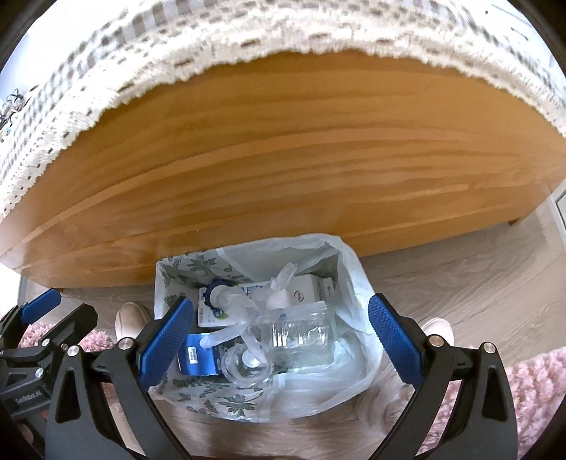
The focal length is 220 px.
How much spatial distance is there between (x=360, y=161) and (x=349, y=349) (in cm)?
22.7

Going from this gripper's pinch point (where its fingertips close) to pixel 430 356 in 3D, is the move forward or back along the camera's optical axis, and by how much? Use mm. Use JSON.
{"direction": "back", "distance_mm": 72}

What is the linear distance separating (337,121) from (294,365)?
1.008 feet

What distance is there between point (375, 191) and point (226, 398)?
293 millimetres

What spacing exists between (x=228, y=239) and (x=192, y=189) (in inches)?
3.51

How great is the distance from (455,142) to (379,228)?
0.150 metres

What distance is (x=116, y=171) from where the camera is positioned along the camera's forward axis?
0.398 ft

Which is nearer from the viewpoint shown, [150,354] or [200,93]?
[150,354]

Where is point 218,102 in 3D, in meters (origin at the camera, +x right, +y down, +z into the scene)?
(-0.033, -0.069, 0.096)

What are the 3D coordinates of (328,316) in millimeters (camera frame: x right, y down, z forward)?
(60, 107, 266)

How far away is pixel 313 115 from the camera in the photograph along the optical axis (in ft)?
0.364

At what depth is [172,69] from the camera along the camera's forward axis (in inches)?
2.76

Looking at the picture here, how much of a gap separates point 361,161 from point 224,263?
20.2cm

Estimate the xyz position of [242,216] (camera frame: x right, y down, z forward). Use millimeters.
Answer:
(-36, -17, 198)

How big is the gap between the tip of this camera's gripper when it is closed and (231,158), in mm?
93

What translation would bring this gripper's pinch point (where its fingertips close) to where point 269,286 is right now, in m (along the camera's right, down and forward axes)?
(-0.020, 0.044, 0.204)

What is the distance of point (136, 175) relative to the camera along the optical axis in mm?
131

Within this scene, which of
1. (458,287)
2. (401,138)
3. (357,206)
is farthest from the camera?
(458,287)

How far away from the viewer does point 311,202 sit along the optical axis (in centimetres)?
19.1

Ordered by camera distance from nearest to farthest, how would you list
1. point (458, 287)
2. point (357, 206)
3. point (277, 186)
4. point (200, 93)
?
point (200, 93)
point (277, 186)
point (357, 206)
point (458, 287)

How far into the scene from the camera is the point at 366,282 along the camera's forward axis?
213 mm

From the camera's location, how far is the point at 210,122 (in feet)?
0.350

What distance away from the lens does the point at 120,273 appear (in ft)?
1.032

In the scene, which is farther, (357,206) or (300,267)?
(300,267)

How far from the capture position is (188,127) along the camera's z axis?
0.350ft

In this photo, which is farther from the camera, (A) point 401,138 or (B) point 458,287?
(B) point 458,287

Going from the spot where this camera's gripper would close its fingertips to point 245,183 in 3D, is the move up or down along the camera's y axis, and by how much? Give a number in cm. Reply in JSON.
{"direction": "up", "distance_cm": 7.4}
